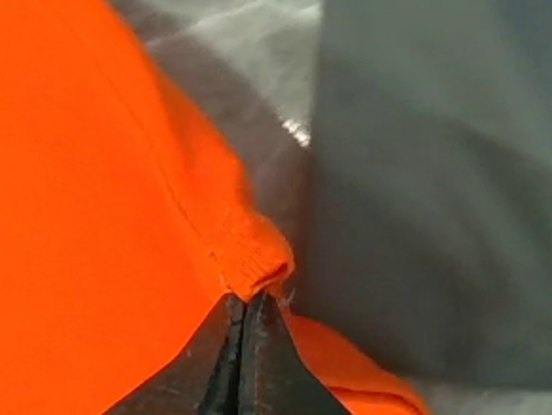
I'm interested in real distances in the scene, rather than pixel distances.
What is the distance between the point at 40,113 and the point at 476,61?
141 millimetres

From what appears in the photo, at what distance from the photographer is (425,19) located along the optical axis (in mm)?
228

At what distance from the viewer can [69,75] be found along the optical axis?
247 millimetres

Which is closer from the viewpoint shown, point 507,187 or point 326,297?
point 507,187

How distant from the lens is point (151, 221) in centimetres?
23.6

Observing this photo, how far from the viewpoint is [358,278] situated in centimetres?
23.7

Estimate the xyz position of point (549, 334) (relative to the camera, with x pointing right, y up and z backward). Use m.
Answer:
(0.079, -0.037, -0.216)

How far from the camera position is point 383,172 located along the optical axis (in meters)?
0.233

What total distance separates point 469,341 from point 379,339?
2.8 centimetres

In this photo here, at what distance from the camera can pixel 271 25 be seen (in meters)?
0.262

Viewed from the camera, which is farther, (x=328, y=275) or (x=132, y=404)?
(x=328, y=275)

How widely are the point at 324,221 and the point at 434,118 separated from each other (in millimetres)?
47

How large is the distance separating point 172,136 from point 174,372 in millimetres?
113

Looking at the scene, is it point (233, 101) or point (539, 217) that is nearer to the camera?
point (539, 217)

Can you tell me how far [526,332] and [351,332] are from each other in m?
0.054

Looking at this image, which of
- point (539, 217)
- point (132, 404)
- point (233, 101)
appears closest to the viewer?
point (132, 404)

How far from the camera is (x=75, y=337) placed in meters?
0.245

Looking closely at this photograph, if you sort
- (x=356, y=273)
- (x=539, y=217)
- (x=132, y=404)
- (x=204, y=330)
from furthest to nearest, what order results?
(x=356, y=273) → (x=539, y=217) → (x=204, y=330) → (x=132, y=404)

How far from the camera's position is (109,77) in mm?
232

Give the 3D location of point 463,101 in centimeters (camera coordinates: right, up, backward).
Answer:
(5.6, 3.1, -22.3)

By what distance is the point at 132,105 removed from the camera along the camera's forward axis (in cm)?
22.3

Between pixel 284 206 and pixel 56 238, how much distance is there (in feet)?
0.253

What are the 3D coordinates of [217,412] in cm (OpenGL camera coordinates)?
(-0.7, -2.5, -9.0)
